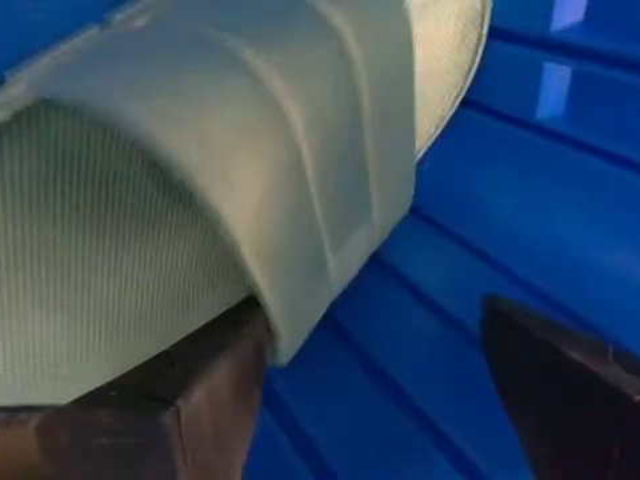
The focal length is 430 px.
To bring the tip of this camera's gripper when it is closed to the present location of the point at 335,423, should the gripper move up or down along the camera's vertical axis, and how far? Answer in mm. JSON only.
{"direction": "down", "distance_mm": 38}

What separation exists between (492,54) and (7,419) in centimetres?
15.9

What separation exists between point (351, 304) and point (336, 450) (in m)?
0.047

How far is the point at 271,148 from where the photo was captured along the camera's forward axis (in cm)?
9.4

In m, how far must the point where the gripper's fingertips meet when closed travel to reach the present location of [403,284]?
0.041

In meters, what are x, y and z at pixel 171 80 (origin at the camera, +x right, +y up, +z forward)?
(-0.029, 0.031, 0.086)

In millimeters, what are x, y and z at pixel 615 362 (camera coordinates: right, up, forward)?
(49, -20, 69)

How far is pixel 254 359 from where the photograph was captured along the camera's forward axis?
8.7 cm

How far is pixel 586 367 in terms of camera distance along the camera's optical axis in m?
0.068

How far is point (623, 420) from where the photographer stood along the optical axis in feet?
0.196

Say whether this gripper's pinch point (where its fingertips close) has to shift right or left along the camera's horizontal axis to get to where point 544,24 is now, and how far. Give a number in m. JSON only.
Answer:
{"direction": "right", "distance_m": 0.053}

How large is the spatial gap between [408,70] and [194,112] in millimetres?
62

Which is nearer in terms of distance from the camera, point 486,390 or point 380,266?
point 486,390

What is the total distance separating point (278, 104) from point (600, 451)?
0.282 feet

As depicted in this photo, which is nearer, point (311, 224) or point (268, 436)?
point (311, 224)

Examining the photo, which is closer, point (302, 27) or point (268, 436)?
point (302, 27)

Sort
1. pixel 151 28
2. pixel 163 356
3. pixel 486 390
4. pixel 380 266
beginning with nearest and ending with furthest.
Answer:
pixel 163 356 → pixel 151 28 → pixel 486 390 → pixel 380 266

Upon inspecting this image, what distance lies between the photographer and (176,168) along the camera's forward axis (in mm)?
83

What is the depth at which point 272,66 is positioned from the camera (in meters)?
0.091

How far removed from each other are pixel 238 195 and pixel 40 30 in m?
0.069

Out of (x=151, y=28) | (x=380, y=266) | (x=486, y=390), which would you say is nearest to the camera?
(x=151, y=28)

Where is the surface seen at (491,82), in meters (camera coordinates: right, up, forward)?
(0.060, 0.055, 0.147)

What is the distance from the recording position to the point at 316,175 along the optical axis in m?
0.105

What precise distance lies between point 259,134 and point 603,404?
7.9 centimetres

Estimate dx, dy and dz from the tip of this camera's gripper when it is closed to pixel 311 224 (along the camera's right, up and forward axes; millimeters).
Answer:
(-19, 21, 0)

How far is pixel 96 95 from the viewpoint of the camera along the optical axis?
8.4cm

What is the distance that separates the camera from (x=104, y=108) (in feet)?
0.271
